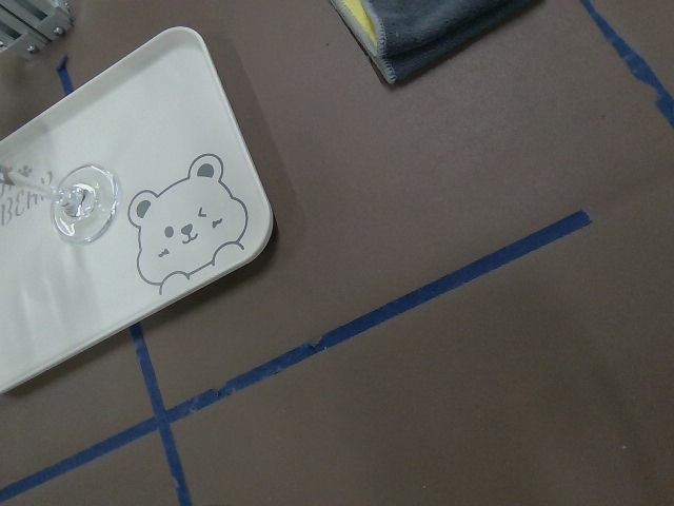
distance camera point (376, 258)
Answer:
33.3 cm
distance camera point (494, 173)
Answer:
32.0 cm
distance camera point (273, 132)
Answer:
37.8 cm
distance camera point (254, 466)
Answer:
33.2 cm
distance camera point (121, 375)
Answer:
37.8 cm
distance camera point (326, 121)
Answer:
36.6 cm
